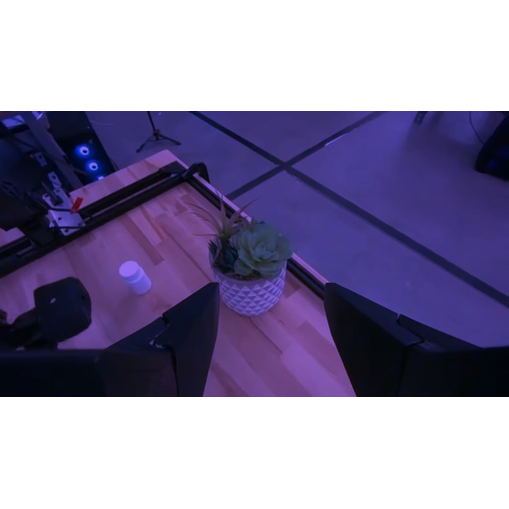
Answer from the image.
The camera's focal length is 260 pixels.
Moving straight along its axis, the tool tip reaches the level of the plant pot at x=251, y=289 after 26.6 centimeters.
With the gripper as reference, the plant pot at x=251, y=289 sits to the left.
